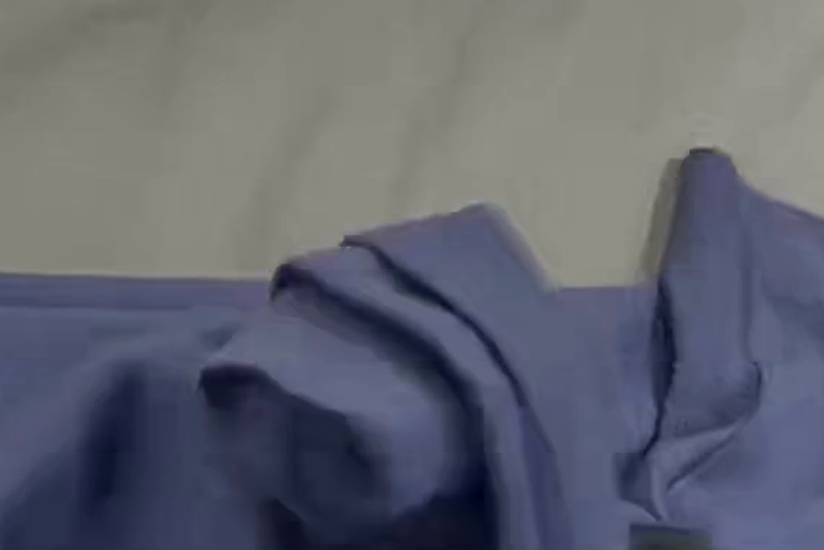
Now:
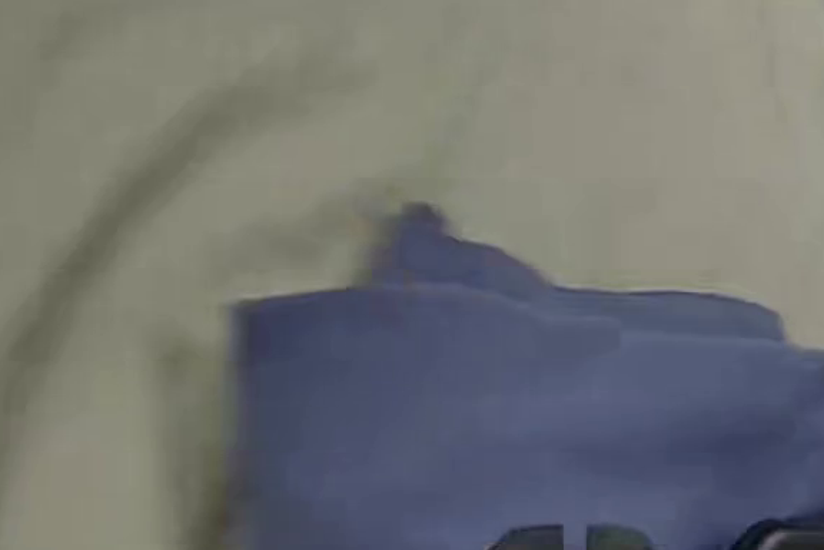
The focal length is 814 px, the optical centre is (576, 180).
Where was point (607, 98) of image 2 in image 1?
out of view
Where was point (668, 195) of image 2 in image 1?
out of view
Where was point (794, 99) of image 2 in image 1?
out of view
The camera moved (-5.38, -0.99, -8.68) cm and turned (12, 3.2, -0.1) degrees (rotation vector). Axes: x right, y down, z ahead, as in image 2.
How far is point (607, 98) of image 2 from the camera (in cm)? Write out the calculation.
Match in image 1: out of view, so can't triangulate
Depth: about 34.9 cm
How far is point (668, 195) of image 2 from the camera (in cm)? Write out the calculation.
Match in image 1: out of view, so can't triangulate
Depth: about 34.9 cm
